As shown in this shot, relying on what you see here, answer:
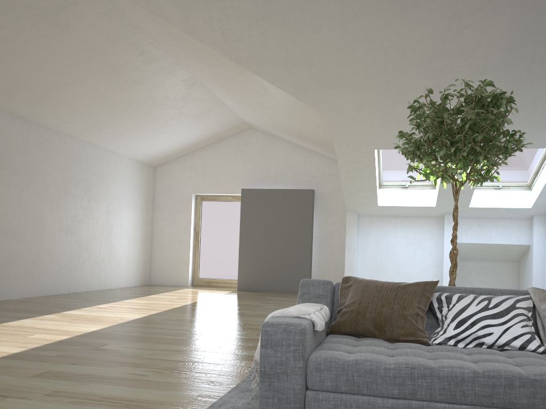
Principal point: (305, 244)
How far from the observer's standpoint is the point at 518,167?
26.1ft

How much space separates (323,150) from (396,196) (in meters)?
1.88

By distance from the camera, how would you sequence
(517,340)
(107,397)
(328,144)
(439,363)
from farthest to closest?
(328,144)
(107,397)
(517,340)
(439,363)

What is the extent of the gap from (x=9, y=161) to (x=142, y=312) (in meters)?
3.22

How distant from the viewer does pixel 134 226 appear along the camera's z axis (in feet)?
34.0

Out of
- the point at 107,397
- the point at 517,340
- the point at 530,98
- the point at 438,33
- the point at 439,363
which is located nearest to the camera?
the point at 439,363

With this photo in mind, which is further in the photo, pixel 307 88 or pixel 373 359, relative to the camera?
pixel 307 88

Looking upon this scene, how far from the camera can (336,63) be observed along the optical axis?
5.68 m

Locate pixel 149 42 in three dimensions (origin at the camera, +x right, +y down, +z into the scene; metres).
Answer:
(-2.13, -2.75, 6.46)

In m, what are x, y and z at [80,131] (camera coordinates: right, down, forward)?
(-3.94, -1.96, 8.26)

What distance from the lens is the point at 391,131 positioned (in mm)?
6778

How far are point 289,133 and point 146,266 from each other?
4.57m

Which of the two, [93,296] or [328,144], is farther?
[328,144]

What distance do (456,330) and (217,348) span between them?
7.76 ft

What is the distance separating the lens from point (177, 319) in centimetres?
572

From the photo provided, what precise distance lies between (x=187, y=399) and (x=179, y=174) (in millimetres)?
9042

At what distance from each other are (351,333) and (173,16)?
4436 millimetres

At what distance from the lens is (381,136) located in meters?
6.92

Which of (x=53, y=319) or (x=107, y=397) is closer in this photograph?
(x=107, y=397)

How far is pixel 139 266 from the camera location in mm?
10639

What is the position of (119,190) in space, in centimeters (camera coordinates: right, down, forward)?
(-385, -111, 980)

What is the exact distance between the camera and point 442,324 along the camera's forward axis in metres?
2.47

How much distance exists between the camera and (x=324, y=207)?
10.4m
